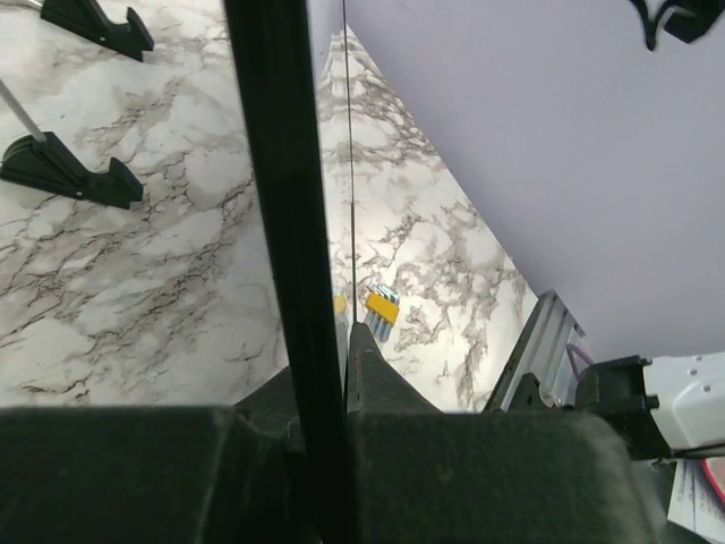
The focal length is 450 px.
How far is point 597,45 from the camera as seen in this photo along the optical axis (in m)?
0.544

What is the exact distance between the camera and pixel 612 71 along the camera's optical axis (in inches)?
21.44

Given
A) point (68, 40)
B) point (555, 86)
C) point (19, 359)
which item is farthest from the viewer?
point (555, 86)

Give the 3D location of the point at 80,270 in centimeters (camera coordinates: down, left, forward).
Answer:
(-0.4, 17.1, 26.4)

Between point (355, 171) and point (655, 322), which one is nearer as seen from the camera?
point (355, 171)

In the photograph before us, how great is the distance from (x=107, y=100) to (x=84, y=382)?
0.212 m

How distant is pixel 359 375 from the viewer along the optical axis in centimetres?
9.6

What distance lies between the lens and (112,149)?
1.027 feet

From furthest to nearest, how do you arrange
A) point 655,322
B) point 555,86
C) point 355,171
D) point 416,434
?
1. point 655,322
2. point 555,86
3. point 355,171
4. point 416,434

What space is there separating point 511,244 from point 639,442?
377 mm

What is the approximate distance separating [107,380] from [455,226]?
0.462m

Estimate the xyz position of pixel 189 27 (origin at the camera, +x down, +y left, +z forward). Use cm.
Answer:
(-24.1, 17.0, 42.4)

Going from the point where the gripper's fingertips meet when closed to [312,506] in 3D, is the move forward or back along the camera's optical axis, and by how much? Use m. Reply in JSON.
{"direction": "back", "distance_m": 0.083}

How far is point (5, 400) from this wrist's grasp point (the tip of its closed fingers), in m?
0.187

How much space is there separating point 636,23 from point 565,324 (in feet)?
1.346

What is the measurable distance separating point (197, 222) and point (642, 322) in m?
0.627

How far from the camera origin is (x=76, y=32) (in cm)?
33.3

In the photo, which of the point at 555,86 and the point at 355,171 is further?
the point at 555,86

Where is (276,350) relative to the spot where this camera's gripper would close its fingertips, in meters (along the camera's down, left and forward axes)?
(0.036, 0.060, 0.181)

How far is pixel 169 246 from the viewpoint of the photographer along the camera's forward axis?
1.014ft

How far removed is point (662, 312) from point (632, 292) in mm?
46

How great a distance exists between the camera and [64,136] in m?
0.293

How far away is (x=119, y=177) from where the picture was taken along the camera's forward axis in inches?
10.74

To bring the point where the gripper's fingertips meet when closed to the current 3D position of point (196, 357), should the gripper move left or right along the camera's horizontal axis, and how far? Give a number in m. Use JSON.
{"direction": "left", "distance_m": 0.104}

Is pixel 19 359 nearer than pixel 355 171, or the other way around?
pixel 19 359

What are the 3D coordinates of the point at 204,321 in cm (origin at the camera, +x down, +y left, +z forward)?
(3.0, 11.0, 30.2)

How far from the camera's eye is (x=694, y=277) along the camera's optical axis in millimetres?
579
